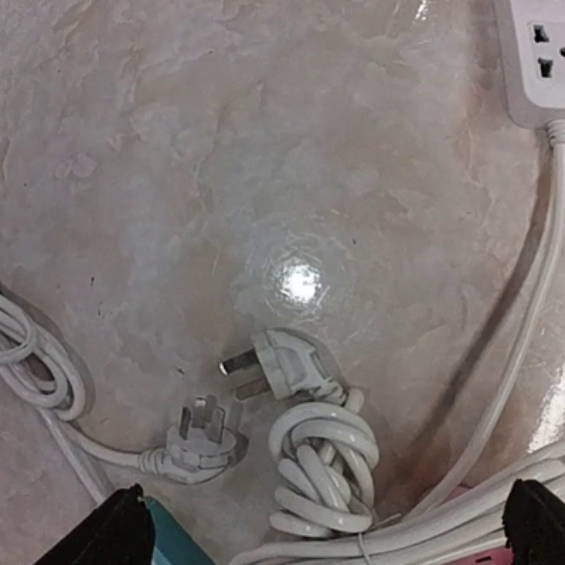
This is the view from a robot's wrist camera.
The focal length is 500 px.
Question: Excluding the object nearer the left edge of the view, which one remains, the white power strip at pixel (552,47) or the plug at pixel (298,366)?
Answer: the white power strip

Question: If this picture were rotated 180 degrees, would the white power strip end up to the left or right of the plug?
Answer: left

